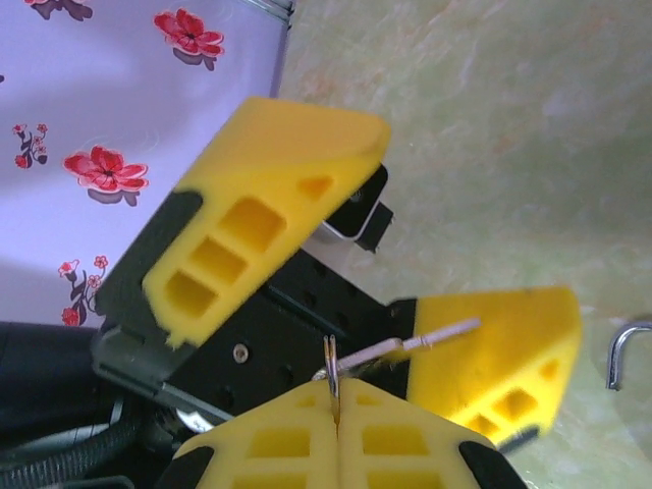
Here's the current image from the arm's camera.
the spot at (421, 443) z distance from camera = 6.9 cm
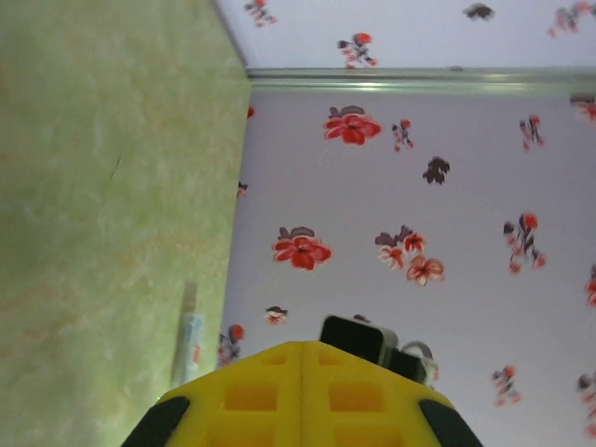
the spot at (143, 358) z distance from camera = 43.7 cm
